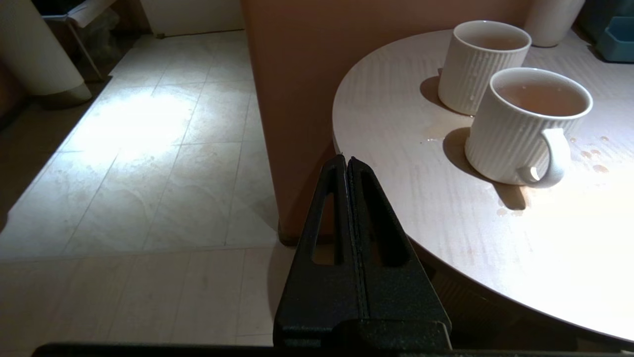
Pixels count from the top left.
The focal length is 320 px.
the tiled floor at <139, 164> depth (from camera): 154.5 centimetres
distance from camera to the surface at <348, 91>: 48.4 centimetres
depth of the surface at <400, 51>: 57.6 centimetres
greater camera distance (the surface at <313, 121>, the surface at <193, 248>): The surface at <193, 248>
estimated depth of the surface at <162, 334>: 100.8 centimetres
the surface at <261, 264> depth estimate: 115.1 centimetres
distance from the surface at <566, 282> to the surface at <313, 121>: 62.1 centimetres
